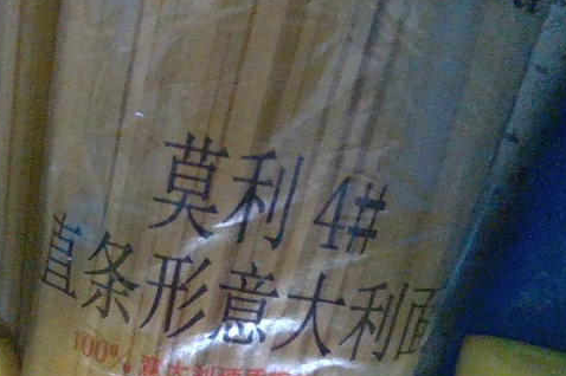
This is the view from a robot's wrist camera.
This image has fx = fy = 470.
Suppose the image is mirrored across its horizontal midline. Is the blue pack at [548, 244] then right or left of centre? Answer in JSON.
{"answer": "right"}
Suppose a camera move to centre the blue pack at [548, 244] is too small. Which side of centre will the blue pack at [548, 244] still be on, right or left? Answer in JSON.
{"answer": "right"}
